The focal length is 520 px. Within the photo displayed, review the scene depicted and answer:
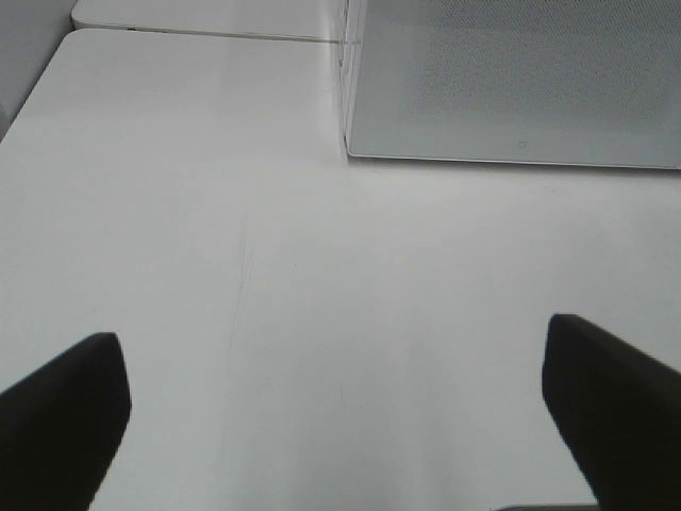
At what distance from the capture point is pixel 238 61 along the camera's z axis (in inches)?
26.33

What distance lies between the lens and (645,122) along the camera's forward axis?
0.52 m

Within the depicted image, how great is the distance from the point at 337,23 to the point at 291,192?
13.43 inches

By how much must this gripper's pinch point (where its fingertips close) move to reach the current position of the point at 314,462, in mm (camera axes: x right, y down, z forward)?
(-16, 121, 229)

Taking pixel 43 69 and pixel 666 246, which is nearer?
pixel 666 246

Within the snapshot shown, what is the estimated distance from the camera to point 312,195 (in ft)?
1.70

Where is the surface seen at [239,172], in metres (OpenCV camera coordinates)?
(-0.100, -0.060, 0.533)

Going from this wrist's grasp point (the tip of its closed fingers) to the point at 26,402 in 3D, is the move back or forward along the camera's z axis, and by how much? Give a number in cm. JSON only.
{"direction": "back", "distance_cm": 3.3}

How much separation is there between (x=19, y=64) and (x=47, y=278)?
28.5 centimetres

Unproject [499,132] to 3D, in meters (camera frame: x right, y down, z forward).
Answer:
(0.159, -0.099, 0.521)

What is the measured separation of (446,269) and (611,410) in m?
0.37

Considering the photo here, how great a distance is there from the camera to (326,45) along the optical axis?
27.97 inches

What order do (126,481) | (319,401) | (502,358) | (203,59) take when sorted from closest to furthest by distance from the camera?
(126,481)
(319,401)
(502,358)
(203,59)

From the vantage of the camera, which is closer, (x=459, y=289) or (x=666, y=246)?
(x=459, y=289)

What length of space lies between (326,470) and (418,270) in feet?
0.61

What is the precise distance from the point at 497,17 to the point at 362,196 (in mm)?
197

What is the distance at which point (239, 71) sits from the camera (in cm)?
65.4

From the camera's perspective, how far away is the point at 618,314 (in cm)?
44.8

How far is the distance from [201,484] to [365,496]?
105 mm

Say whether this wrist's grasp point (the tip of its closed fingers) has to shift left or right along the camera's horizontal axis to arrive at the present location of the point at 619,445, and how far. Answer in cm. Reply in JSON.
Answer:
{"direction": "right", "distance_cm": 5.1}

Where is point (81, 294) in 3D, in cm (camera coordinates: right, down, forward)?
(-20.6, 5.0, 42.4)

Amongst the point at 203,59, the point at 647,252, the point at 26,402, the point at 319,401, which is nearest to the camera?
the point at 26,402

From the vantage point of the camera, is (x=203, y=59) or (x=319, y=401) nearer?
(x=319, y=401)

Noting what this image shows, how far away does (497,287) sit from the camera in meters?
0.46

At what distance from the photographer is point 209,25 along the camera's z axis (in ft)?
2.37

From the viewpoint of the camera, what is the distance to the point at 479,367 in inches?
15.99

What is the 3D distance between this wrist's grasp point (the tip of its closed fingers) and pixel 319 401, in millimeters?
273
